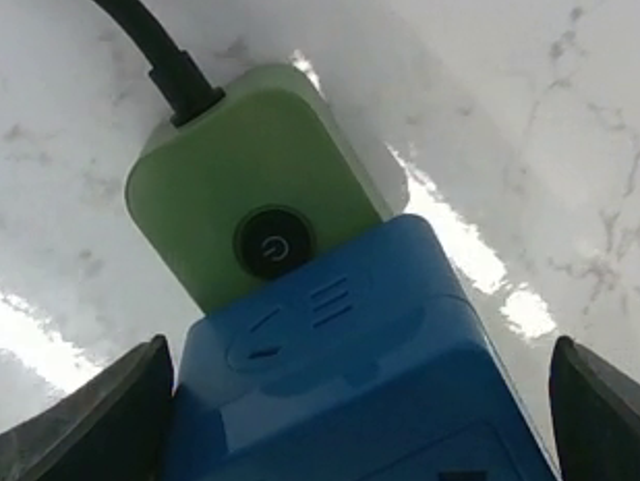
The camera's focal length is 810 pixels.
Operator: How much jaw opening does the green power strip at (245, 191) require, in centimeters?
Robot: 4.5 cm wide.
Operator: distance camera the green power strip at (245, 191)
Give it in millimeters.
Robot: Roughly 167 mm.
